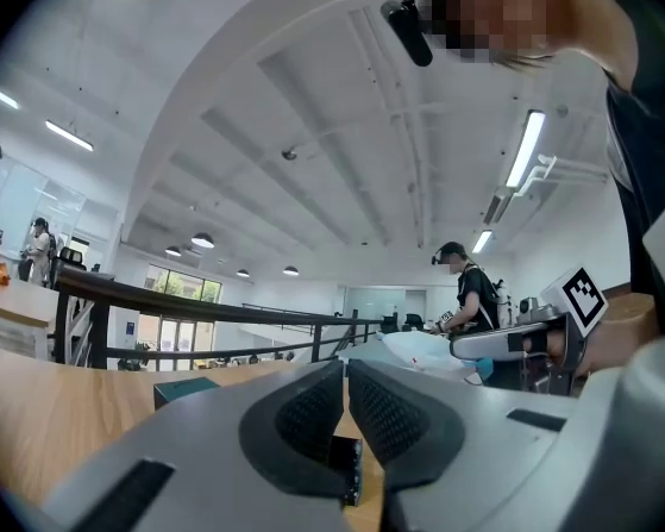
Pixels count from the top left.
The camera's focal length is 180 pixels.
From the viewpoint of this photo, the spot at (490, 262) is 183.7 inches away.
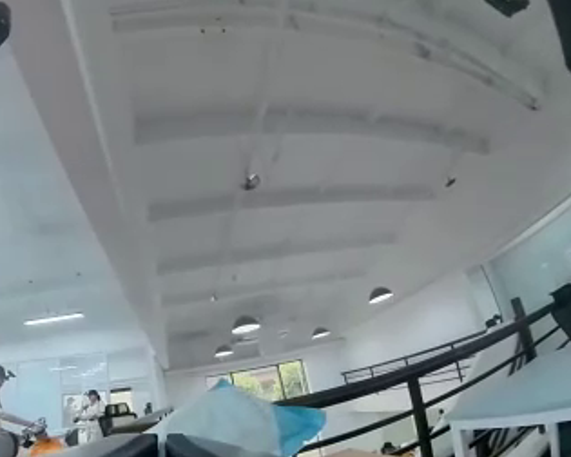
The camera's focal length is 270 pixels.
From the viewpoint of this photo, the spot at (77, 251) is 149.4 inches away.
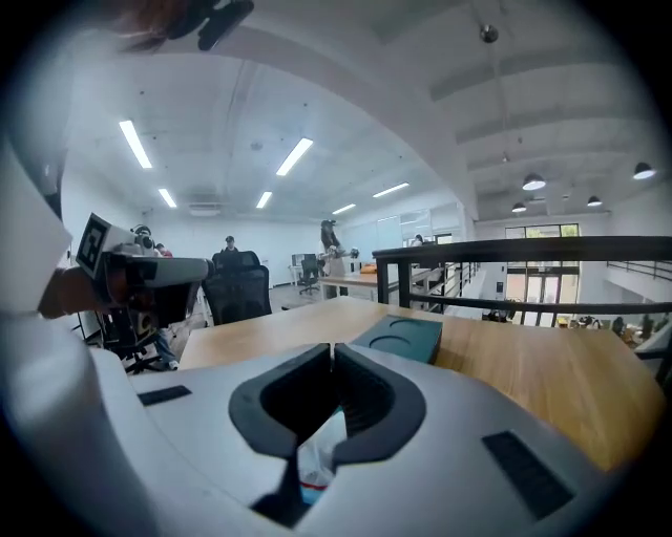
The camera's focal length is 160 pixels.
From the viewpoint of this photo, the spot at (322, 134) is 120.2 inches away.
